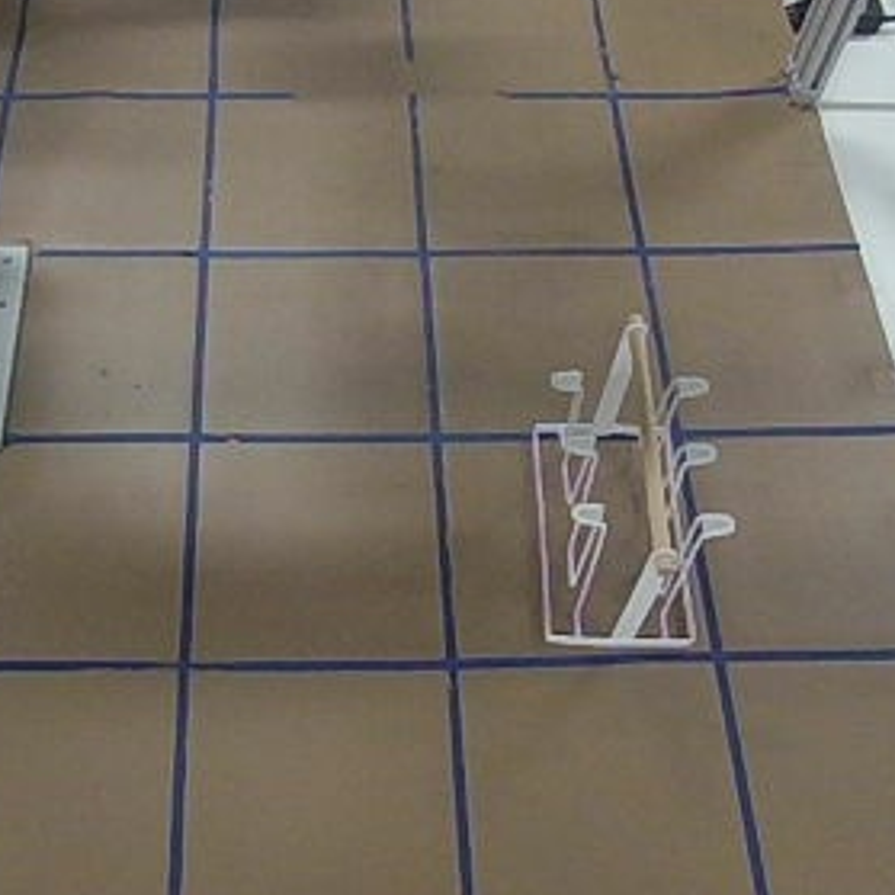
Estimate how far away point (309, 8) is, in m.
1.503
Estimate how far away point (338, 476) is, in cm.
116.0
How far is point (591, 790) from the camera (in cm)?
100.5
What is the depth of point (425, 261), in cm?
129.6
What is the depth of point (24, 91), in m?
1.432
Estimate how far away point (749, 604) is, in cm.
108.7
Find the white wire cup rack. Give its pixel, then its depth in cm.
(617, 537), 111.8 cm
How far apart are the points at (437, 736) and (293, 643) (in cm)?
15.4
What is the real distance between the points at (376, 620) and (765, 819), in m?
0.368
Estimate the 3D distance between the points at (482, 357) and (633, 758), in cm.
43.5
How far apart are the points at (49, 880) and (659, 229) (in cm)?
92.2
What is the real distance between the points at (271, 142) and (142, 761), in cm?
74.7
